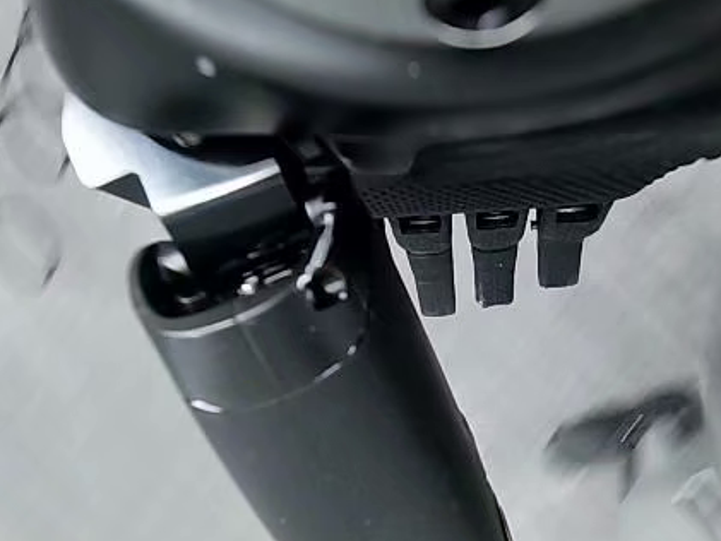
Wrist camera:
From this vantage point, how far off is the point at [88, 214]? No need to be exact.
Around 0.86 meters.
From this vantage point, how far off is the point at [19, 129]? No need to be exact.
Around 0.88 meters.
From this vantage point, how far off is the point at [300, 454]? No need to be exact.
Around 0.07 meters.
